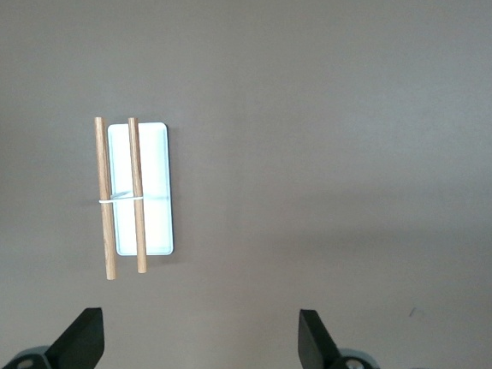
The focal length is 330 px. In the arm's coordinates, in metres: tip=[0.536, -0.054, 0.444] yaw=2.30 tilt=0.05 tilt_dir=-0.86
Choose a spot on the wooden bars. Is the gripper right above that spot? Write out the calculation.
Wooden bars: at (137, 193)
Where the gripper would land: (227, 216)
Offset right in the image ~ -0.134 m
Offset up in the image ~ 0.050 m
Image right, in the arm's axes = (cos(yaw), sin(yaw)) = (cos(2.30), sin(2.30)) = (-0.666, 0.746)
Image up, in the arm's axes = (-sin(yaw), cos(yaw)) = (-0.746, -0.666)
Move = offset right * image right + offset up * image up = -0.134 * (-0.666, 0.746) + 0.050 * (-0.746, -0.666) = (0.052, -0.133) m
Target = tip + move = (0.536, -0.054) + (0.052, -0.133) = (0.588, -0.187) m
Distance to move = sqrt(0.052**2 + (-0.133)**2) = 0.143 m
Lined up (within 0.02 m)? 0.143 >= 0.02, so no
